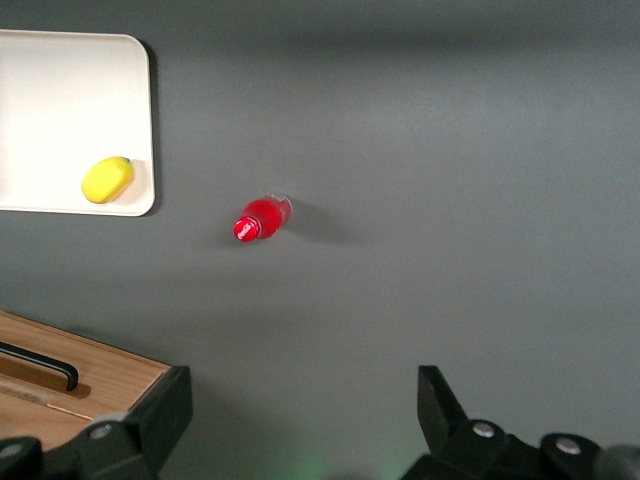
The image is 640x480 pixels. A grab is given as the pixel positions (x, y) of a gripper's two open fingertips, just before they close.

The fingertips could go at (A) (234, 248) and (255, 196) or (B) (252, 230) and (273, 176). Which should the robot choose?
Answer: A

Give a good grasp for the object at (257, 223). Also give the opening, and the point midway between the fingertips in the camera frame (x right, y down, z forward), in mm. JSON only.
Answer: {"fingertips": [[222, 214], [280, 242]], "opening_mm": 77, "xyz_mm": [-88, -14, 463]}

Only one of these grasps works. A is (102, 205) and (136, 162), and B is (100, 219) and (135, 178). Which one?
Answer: A

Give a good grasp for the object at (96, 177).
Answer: [[89, 165], [128, 201]]

